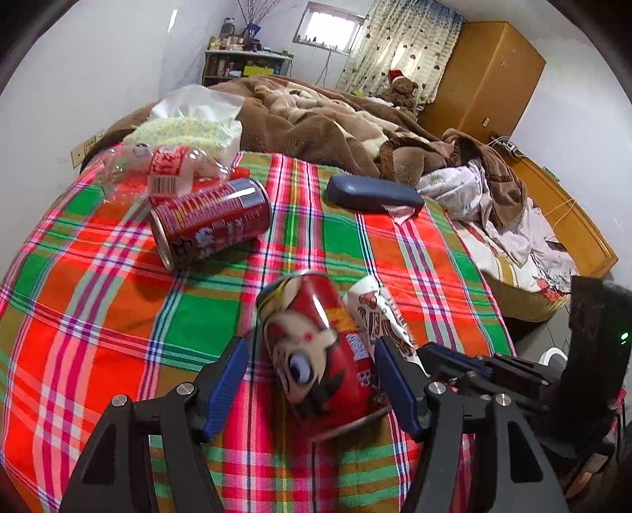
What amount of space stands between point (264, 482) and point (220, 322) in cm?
10.2

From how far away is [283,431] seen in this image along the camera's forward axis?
0.12 meters

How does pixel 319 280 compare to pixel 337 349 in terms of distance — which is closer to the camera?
pixel 337 349

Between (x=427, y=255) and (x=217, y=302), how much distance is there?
0.23 m

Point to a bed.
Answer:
(99, 316)

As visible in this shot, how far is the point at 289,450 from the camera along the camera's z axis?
10.9 cm

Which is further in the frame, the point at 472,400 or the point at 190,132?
the point at 190,132

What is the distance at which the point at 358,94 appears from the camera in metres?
1.78

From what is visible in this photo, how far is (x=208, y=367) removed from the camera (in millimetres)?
86

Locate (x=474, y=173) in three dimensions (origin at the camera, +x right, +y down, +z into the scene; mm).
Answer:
(573, -369, 664)

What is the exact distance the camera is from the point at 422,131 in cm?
106.9

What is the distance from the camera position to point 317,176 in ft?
0.98

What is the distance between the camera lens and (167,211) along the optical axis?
0.13 meters

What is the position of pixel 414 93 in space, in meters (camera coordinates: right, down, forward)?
(1.001, -1.805, 1.721)

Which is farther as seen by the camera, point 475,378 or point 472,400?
point 475,378

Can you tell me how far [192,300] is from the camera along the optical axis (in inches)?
5.87

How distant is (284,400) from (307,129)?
1.481ft

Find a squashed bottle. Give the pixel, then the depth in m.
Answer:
[166,170], 0.159 m

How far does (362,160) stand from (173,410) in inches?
19.63

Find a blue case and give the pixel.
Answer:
[371,193]
